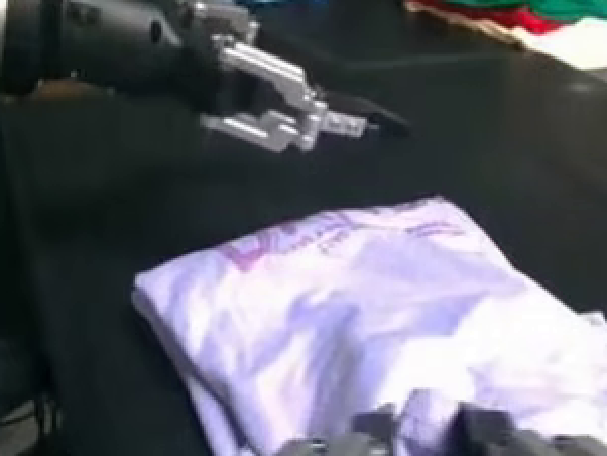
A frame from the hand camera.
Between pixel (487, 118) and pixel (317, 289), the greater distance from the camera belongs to pixel (487, 118).
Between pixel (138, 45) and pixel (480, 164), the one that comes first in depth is pixel (138, 45).
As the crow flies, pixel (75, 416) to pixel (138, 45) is 165 mm.
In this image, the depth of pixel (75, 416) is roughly 305 mm.
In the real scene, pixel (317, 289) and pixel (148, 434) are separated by 97 mm, point to point.
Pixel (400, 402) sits 257 mm from the camera.
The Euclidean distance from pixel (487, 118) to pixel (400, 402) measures 408 mm.
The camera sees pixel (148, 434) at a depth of 294 mm.
